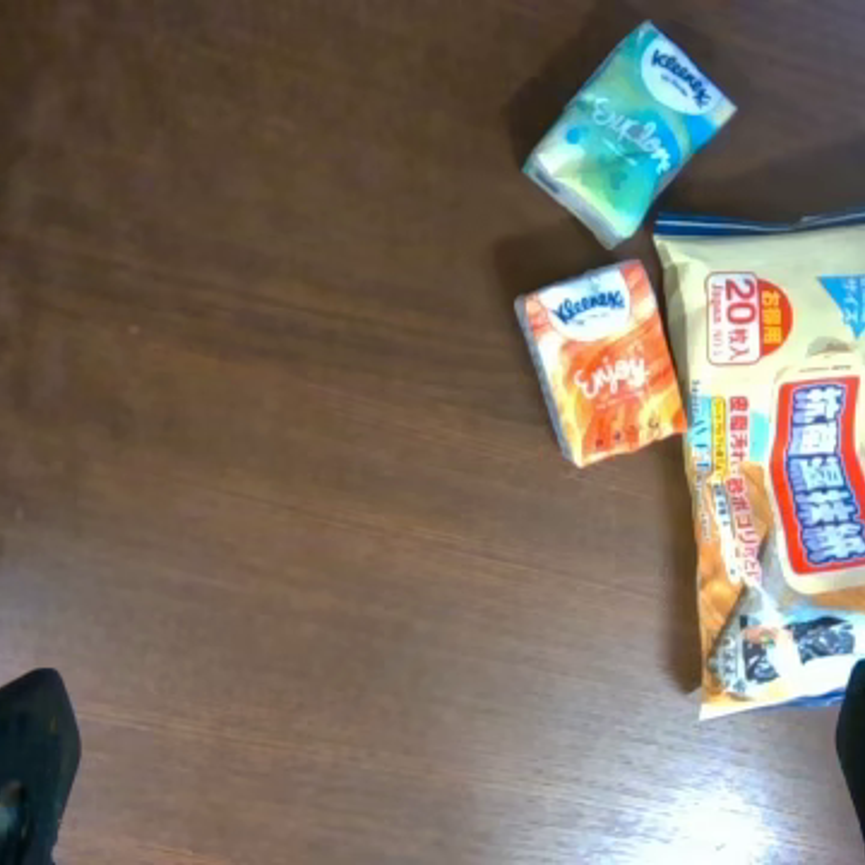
Among the bag at (815, 303) and the orange pack at (592, 325), the end effector's fingertips are closer to the orange pack.
